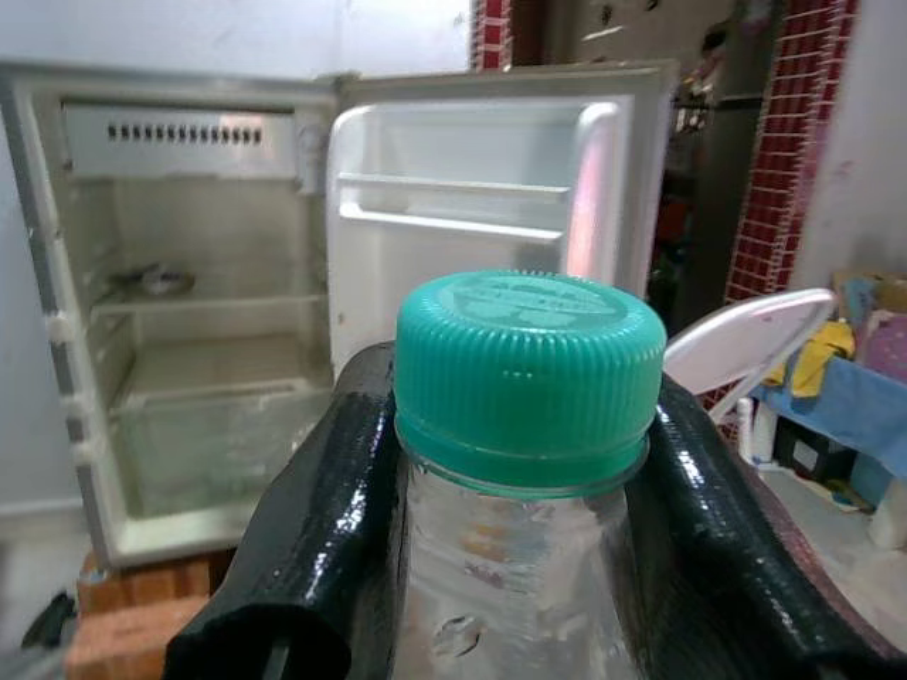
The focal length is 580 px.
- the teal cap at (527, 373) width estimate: 1.2 inches
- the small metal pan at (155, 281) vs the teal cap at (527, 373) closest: The teal cap
